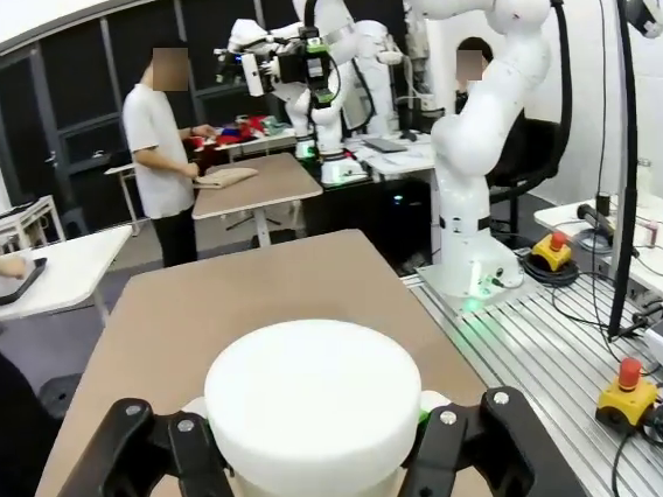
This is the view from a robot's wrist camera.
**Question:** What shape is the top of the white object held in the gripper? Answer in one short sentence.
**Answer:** It is round, with a smooth, slightly domed top.

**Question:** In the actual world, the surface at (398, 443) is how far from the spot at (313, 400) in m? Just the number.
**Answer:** 0.02

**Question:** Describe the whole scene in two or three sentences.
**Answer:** A black gripper holds a smooth white object above a brown tabletop in a room with several white robot arms. In the background, a person in a white T-shirt stands at another brown table with some cloth on it, and someone else is seated behind a robot arm. Yellow boxes with red buttons and black cables sit on the right.

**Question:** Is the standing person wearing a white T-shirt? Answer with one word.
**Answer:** Yes

